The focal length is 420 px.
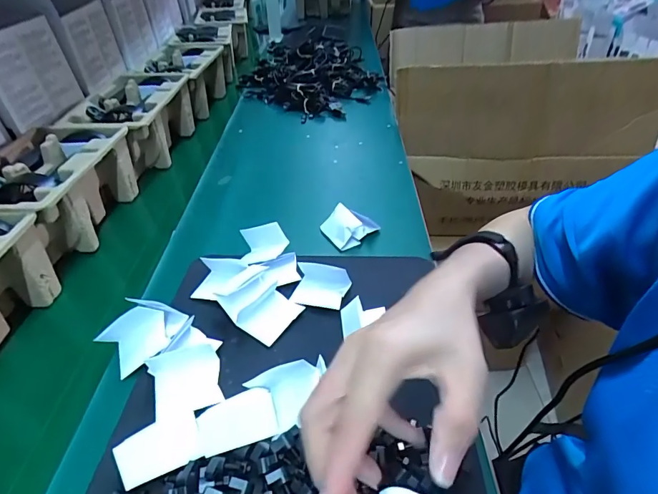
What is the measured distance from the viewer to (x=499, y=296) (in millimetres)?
338

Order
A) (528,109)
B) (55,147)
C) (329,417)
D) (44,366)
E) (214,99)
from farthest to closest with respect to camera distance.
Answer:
(214,99), (528,109), (55,147), (44,366), (329,417)

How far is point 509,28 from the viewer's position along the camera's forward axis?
41.30 inches

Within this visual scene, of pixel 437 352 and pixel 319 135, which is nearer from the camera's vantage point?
pixel 437 352

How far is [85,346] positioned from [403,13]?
1185 mm

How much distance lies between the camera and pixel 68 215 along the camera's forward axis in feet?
1.65

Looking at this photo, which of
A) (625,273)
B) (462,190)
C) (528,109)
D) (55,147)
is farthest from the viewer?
(462,190)

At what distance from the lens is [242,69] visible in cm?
115.8

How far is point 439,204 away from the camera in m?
0.89

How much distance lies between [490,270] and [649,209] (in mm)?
105

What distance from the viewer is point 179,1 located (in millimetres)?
1148

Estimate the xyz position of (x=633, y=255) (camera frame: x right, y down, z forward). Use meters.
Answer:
(0.210, 0.006, 0.287)

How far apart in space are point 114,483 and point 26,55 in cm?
61.4

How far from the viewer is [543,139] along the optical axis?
31.37 inches

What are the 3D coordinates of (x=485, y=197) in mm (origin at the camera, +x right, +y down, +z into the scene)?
(324, -103, 862)

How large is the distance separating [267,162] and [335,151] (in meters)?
0.12

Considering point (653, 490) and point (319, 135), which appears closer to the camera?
point (653, 490)

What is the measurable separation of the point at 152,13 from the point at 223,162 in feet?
1.60

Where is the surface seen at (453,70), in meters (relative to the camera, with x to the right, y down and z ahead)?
(0.224, -0.316, 0.745)

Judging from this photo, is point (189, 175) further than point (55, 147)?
Yes

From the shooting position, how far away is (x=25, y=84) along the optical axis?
23.90 inches

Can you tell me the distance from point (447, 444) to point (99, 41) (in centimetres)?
86.3

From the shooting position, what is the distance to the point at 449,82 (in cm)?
74.6
